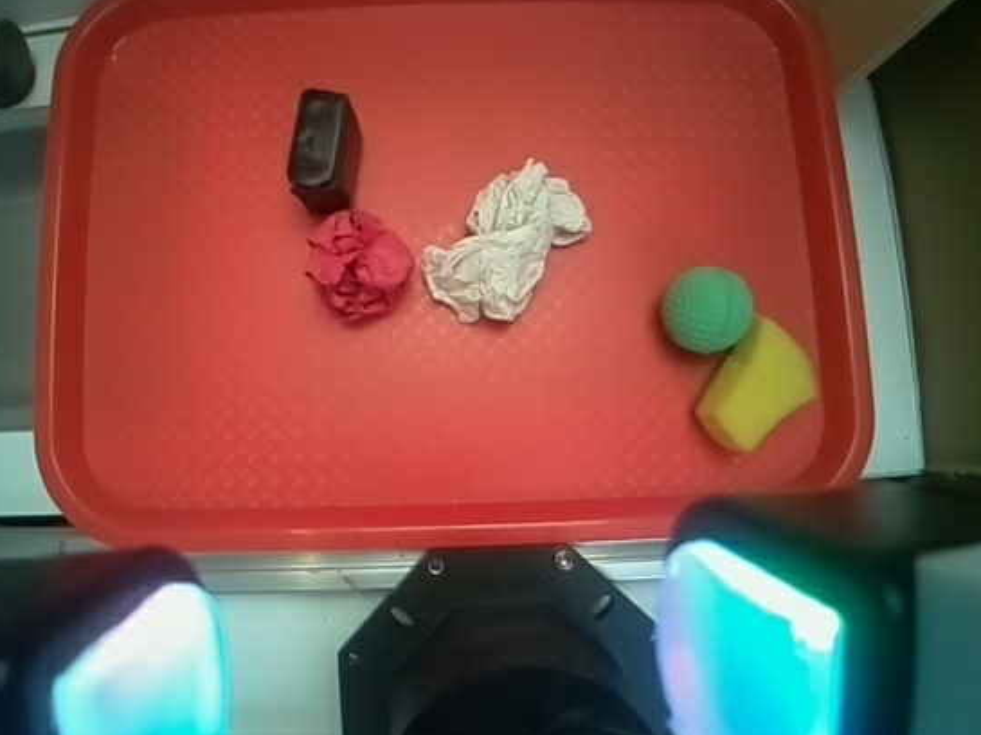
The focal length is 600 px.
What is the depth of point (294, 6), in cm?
31.3
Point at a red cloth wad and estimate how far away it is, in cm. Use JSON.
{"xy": [357, 267], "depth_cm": 28.3}
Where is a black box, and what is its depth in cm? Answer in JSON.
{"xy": [326, 141], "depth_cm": 27.4}
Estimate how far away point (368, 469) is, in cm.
29.4
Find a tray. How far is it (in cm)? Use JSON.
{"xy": [445, 458], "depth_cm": 29.5}
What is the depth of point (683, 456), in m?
0.295
